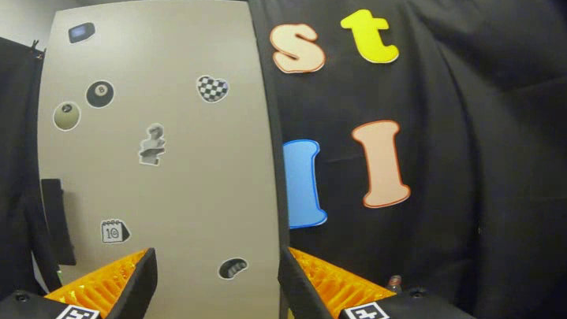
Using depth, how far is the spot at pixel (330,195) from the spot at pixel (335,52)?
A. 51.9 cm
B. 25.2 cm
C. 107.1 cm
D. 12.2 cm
A
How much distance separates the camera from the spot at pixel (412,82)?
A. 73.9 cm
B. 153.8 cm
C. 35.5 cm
A
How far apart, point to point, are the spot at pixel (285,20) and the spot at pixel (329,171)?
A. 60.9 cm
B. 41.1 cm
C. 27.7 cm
A
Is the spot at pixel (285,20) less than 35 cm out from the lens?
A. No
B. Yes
A
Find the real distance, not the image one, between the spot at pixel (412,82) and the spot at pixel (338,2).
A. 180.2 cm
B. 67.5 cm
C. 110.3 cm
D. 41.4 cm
D
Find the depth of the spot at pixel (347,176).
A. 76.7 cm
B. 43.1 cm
A
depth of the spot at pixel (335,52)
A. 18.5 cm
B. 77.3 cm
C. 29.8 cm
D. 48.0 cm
B
